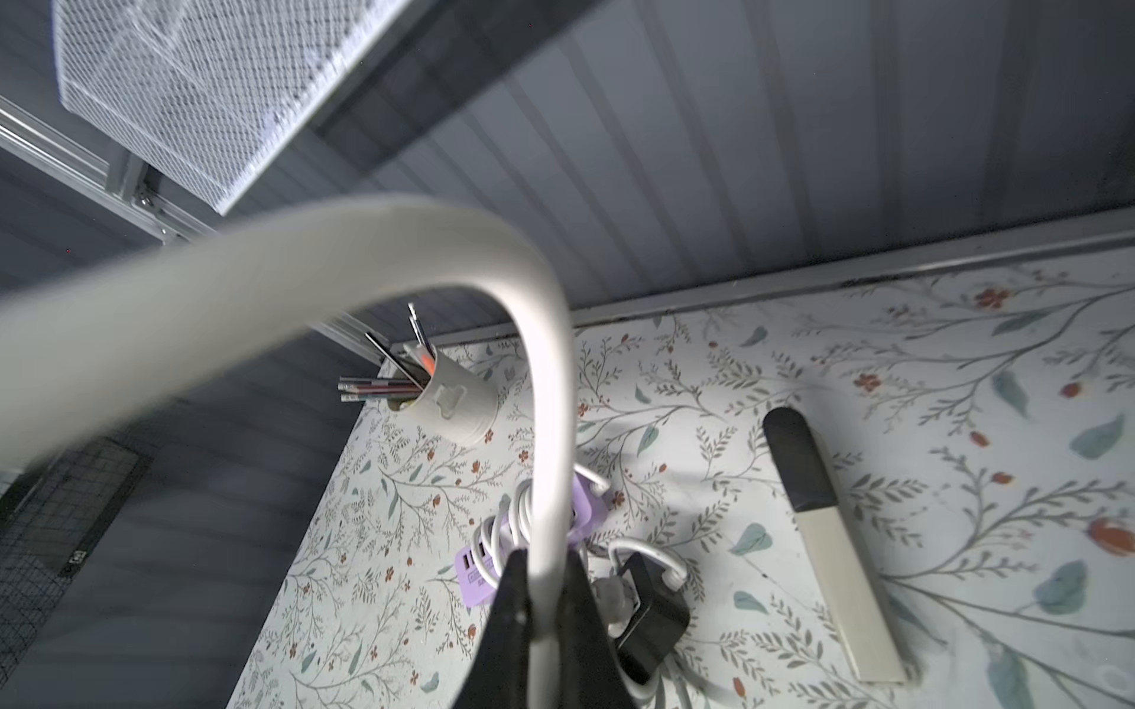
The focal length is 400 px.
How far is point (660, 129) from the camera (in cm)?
31.3
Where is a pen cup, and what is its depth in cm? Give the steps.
Location: (455, 407)
Endpoints: (434, 433), (471, 373)
Apparent span = sqrt((471 - 434)^2 + (433 - 373)^2) = 70 px
Actual span: about 8.5 cm
Distance = focal length * actual span / apparent span = 400 * 8.5 / 70 = 48.6 cm
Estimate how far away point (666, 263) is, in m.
0.438
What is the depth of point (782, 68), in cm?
25.7
